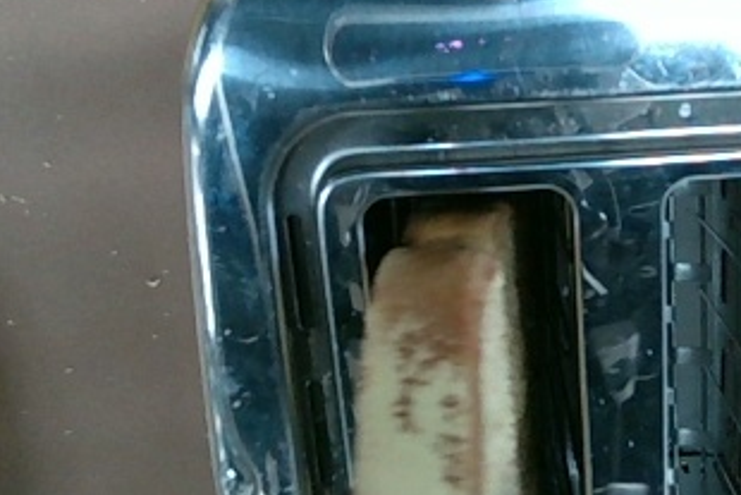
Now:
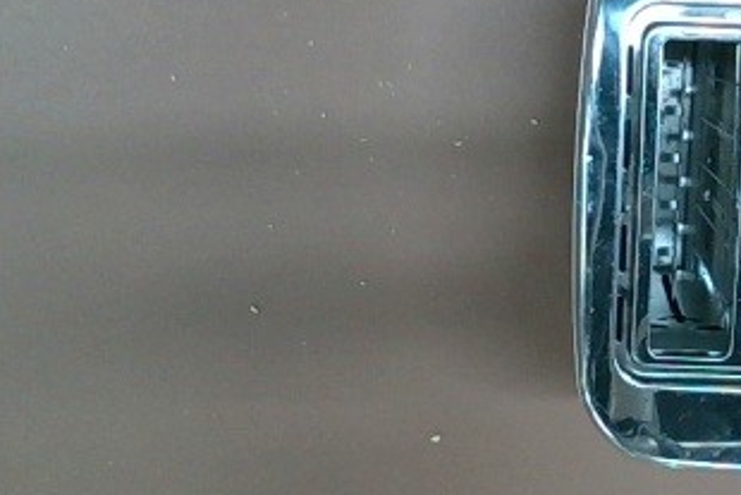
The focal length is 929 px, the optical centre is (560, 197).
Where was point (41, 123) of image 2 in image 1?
out of view
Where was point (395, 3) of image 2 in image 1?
[1, 55]
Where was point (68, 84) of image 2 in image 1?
out of view
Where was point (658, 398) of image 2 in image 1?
out of view
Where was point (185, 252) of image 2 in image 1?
out of view
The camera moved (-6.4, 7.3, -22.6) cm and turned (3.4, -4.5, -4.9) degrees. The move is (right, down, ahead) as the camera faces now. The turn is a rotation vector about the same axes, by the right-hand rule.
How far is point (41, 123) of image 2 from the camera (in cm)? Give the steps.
Same point in image 1: out of view, so can't triangulate
Depth by eye ≈ 57.9 cm
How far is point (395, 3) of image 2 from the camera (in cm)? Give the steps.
Same point in image 1: (1, 55)
Lens distortion: small
Corrected for the turn = (1, 55) rotated by (-3.4, 4.5, 4.9) degrees = (111, 74)
Parallax in x = 111 − 395 = -284 px
Pixels from centre = 111 − 560 = -449 px
Depth = (focal length × move right − pixels from centre × move ahead) / parallax = (929 × (-6.4) − (-449) × (-22.6)) / (-284) = (-5945.6 − 10147.4) / (-284) = -16093 / (-284) = 56.7 cm
